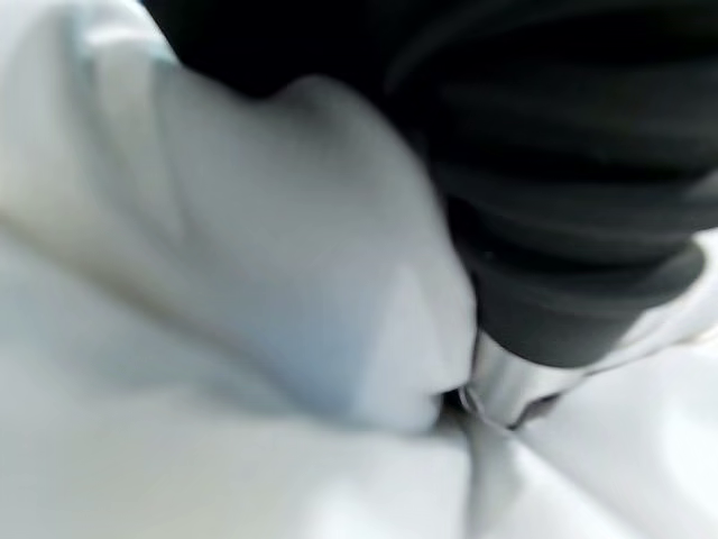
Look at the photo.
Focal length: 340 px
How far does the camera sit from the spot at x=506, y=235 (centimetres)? 6.8
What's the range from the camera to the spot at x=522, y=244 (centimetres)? 6.8
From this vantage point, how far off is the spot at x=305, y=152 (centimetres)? 7.4
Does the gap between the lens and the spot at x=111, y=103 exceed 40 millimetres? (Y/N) Y
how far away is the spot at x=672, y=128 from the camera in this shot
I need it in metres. 0.047
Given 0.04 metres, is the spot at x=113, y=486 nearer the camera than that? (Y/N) N
